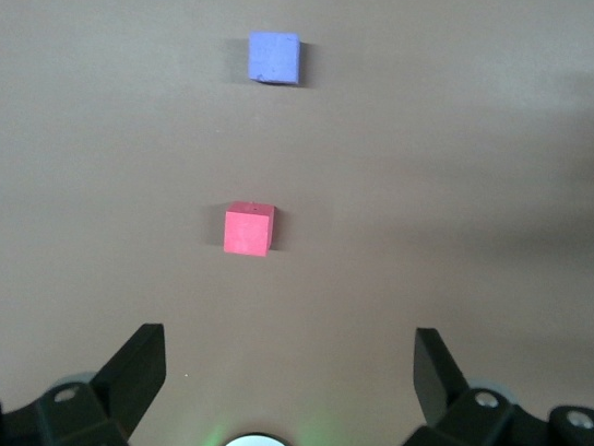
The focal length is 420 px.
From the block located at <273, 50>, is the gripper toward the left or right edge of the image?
right

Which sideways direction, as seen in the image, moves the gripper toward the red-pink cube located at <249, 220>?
left

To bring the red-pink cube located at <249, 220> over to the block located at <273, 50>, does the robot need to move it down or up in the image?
up

